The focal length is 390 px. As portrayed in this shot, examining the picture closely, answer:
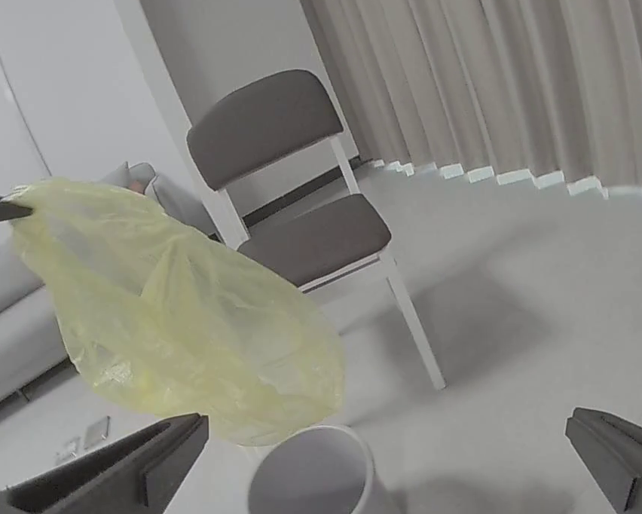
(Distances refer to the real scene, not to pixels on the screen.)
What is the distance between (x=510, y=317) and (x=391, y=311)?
1.313 feet

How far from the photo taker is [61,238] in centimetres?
33.9

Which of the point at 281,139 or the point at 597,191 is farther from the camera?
the point at 597,191

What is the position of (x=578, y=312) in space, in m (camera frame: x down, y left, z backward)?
(0.154, -0.656, -0.869)

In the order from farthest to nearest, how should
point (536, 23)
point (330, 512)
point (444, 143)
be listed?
point (444, 143)
point (536, 23)
point (330, 512)

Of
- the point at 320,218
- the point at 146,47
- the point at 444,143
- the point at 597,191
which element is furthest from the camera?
the point at 444,143

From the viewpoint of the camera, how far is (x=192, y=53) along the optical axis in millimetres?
2430

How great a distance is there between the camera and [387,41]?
1.964 metres

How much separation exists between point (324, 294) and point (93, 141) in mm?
2206

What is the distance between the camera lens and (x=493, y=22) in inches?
51.10

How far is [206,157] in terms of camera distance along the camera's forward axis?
0.989 m

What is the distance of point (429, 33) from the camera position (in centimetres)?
165.0

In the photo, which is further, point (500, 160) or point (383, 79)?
point (383, 79)

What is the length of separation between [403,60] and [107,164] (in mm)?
1906

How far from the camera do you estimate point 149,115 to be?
7.522 feet

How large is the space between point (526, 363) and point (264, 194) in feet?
7.704

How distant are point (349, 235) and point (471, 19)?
1.289 metres

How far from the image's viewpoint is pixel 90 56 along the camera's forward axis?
2073mm

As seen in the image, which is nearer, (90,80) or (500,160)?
(500,160)

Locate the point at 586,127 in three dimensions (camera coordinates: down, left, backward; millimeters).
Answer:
(-483, -996, -1213)

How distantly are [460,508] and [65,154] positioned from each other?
8.845 ft

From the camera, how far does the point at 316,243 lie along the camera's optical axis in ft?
2.701

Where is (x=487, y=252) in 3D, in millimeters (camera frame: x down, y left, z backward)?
(-13, -587, -1304)
